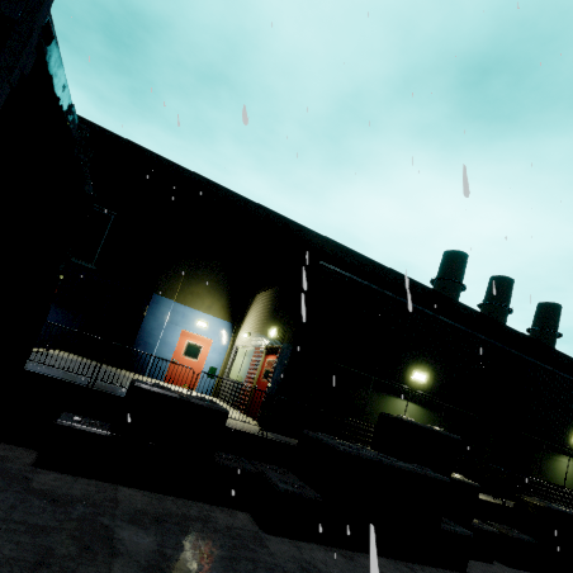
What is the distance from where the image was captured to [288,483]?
7.61 metres

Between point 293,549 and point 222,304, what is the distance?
13.4 meters

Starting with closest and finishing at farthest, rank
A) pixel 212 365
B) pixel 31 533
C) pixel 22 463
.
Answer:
pixel 31 533 → pixel 22 463 → pixel 212 365

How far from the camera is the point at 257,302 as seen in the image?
17.8 metres

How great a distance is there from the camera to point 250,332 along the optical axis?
1686 cm

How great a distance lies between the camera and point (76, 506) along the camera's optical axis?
563 centimetres

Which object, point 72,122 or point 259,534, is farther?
point 259,534

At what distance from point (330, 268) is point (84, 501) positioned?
849 centimetres

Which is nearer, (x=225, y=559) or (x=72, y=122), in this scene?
(x=72, y=122)

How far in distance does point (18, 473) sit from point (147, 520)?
7.29 ft

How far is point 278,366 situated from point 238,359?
6.11 m

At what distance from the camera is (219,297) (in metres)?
19.1

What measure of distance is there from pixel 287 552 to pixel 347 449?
2.22 metres

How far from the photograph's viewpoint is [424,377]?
12.8 m

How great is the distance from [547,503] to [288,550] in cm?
894

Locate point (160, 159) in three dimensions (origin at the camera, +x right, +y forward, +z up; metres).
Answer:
(-5.48, 18.37, 5.39)

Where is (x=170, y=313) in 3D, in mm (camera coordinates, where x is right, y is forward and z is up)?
(-5201, 18214, -1345)

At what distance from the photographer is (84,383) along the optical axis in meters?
8.42

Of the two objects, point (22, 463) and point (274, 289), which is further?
point (274, 289)

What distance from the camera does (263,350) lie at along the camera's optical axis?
14.5 metres

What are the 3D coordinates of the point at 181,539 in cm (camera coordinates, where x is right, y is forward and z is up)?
(-154, 561, -374)

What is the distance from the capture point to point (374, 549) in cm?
128

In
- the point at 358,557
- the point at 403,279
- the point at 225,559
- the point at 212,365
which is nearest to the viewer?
the point at 225,559
